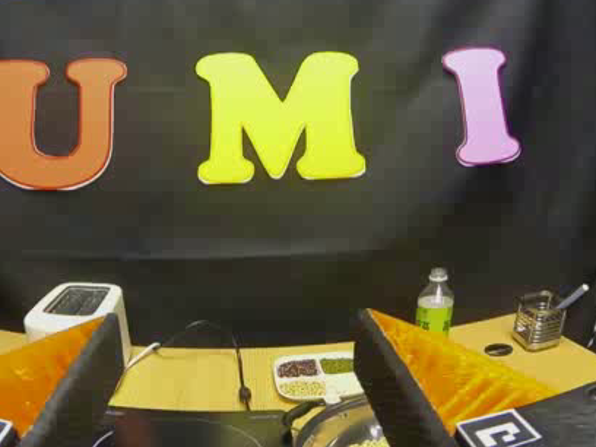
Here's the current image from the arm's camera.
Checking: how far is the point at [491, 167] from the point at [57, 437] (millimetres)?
They're about 1003 millimetres apart.
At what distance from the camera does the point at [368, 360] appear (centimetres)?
Roughly 14.5 centimetres.
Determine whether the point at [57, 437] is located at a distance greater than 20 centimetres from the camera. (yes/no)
No.
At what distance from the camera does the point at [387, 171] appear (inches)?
About 37.0 inches.
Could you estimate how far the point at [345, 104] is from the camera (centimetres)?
The point at [345, 104] sits about 90.6 centimetres away.
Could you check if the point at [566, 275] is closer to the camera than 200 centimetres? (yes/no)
Yes.
